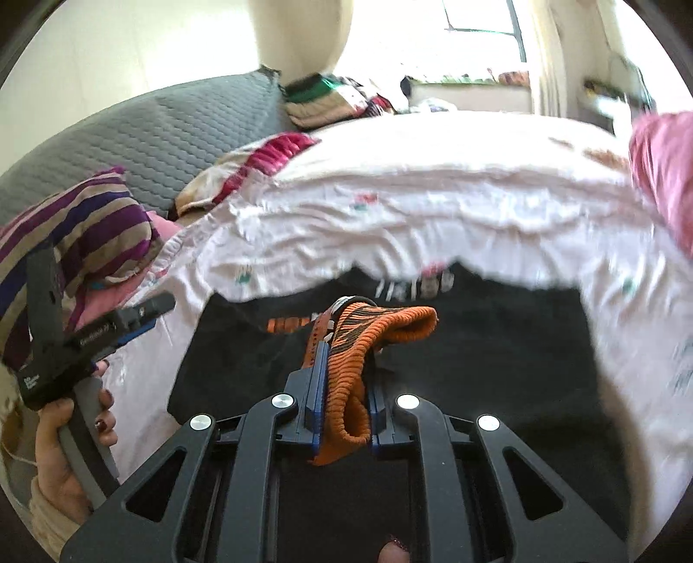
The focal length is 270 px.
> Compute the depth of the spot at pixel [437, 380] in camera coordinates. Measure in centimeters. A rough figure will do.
21 centimeters
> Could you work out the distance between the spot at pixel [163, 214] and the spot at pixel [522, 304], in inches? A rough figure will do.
43 inches
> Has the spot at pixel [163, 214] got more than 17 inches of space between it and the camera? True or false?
true
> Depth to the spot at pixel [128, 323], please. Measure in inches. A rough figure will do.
6 inches
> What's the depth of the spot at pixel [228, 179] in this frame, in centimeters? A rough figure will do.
79 centimeters
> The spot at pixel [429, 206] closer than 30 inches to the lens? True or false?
true
